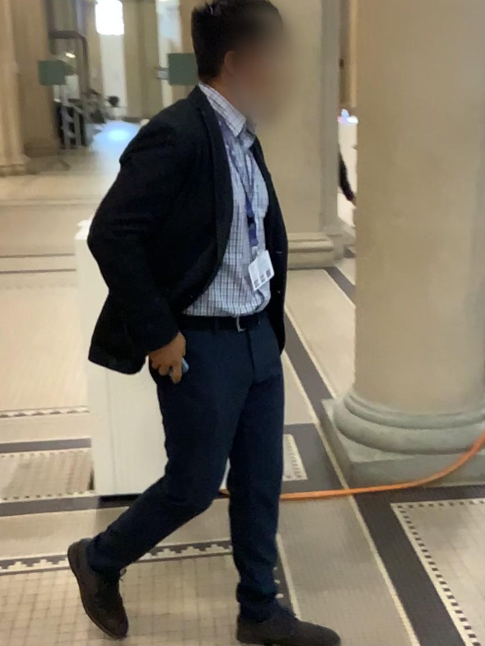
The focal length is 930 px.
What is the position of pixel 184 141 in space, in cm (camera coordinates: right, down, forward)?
(-13, -41, 212)

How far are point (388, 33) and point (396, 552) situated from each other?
70.3 inches

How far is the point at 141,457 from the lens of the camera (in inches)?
127

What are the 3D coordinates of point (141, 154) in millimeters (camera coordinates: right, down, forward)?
(-227, -378, 2096)

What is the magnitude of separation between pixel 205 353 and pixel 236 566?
25.7 inches

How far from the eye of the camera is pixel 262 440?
8.04 feet

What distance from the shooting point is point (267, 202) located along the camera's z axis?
7.96 feet

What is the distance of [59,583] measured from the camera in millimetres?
2913

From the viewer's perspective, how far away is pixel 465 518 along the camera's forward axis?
10.7 feet

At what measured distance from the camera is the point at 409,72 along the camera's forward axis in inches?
127

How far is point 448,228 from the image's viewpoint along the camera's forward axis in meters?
3.37

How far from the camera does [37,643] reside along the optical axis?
8.57 feet

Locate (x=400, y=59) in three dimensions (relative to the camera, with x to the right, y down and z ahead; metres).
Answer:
(0.55, -0.92, 3.23)

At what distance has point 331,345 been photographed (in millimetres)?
4905
